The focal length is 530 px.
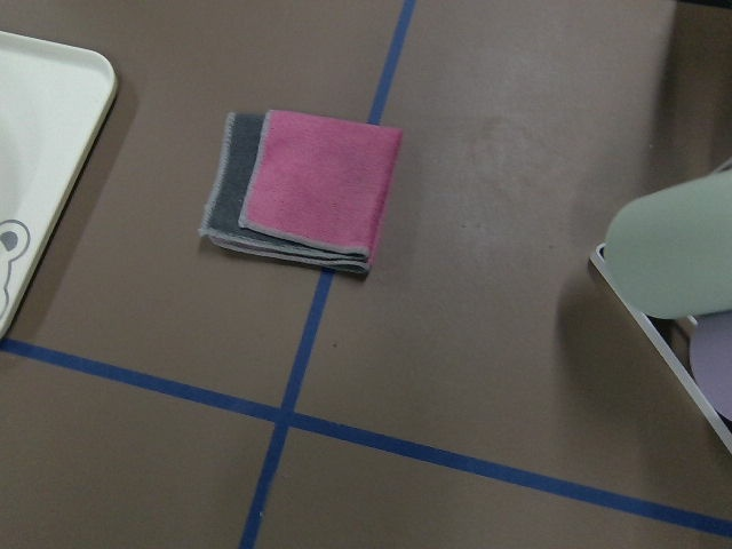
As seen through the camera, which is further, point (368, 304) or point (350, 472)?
point (368, 304)

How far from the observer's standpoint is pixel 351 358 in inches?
14.93

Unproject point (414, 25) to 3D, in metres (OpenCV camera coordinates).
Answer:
(0.041, -0.208, 0.444)

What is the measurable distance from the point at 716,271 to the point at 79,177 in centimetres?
44.3

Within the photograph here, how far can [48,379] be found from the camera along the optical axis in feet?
1.257

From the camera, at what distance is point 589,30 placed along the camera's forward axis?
1.428 feet

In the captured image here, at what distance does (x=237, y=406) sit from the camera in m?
0.374

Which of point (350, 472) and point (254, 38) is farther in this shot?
point (254, 38)

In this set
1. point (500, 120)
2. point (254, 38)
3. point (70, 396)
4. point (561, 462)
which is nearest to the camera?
point (561, 462)

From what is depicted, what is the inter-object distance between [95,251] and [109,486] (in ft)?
0.567

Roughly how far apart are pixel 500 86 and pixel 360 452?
30.3cm

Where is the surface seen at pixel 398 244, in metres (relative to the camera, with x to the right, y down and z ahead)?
(0.024, -0.021, 0.398)

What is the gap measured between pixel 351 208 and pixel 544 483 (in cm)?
23.4

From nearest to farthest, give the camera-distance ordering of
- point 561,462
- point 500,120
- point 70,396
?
point 561,462 < point 70,396 < point 500,120

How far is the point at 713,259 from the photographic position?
0.861 feet

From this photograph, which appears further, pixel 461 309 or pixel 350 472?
pixel 461 309

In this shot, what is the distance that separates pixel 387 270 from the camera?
39.4 centimetres

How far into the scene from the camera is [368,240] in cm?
39.3

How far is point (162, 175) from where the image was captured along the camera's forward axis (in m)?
0.420

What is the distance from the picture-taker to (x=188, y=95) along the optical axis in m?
0.437

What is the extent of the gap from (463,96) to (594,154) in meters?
0.111

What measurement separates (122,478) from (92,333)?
0.107 meters

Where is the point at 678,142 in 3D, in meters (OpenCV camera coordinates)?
(0.242, -0.101, 0.407)
